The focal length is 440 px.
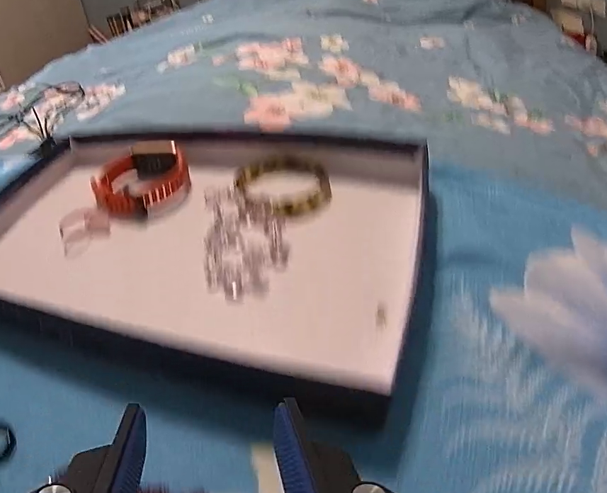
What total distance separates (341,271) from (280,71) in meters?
0.51

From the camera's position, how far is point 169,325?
0.20 meters

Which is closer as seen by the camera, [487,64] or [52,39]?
[487,64]

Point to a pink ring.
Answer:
(81, 229)

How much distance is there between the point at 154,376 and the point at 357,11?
1310 mm

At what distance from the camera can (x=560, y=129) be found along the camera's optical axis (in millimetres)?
587

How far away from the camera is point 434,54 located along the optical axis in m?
0.89

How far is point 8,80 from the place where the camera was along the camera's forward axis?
1.98m

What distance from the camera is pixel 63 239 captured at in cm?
26.4

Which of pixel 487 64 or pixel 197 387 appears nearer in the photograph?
pixel 197 387

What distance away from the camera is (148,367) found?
0.17 m

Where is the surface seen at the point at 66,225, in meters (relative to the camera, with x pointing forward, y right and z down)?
(0.277, -0.167, -0.019)

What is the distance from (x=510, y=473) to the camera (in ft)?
0.45

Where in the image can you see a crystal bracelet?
(244, 251)

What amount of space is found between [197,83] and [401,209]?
0.45 metres

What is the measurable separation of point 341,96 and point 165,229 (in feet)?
1.30

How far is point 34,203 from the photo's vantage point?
30.7 cm

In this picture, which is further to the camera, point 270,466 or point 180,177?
point 180,177

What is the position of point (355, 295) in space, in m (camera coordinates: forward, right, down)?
(0.210, 0.025, 0.023)

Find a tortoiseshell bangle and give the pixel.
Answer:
[282, 187]

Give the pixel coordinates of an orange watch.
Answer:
(141, 180)
